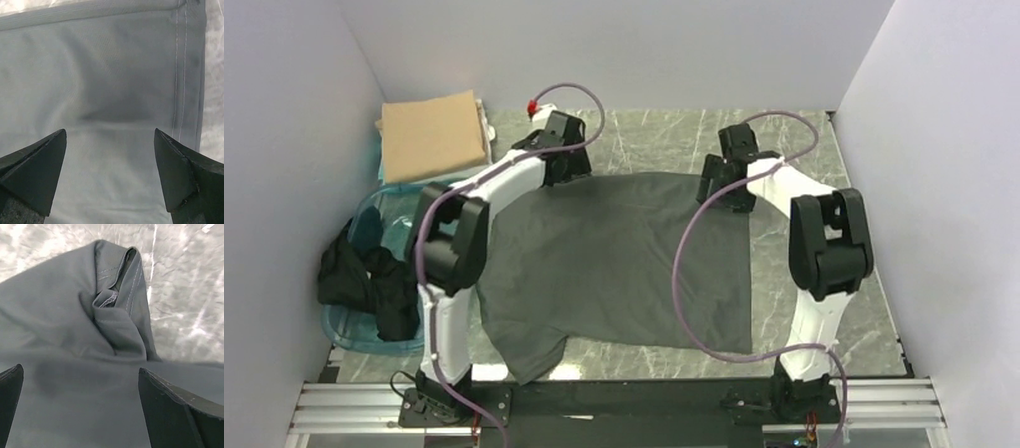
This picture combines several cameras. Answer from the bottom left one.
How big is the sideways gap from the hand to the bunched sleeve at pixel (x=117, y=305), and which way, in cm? right 3
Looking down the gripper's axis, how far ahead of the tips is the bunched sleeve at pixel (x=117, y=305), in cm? 7
